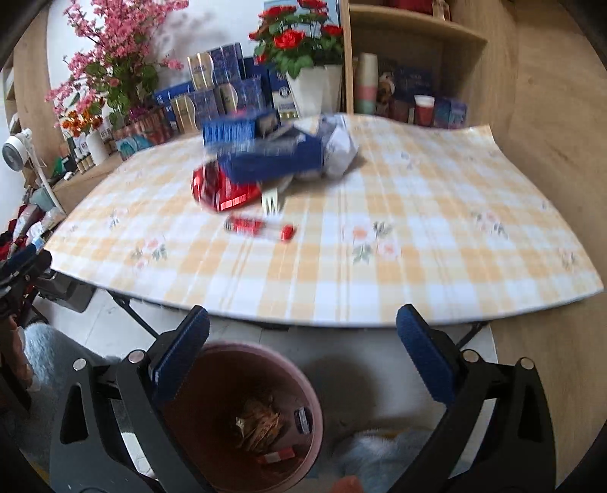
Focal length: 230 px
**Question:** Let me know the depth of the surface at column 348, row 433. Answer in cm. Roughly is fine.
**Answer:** 45 cm.

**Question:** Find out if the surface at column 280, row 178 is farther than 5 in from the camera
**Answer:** Yes.

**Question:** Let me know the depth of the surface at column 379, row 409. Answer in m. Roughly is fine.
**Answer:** 0.48 m.

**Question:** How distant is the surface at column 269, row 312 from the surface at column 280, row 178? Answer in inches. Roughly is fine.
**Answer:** 7 in.

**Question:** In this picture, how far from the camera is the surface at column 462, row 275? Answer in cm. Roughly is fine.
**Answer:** 20 cm.

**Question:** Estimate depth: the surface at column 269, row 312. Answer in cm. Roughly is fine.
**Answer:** 19 cm.

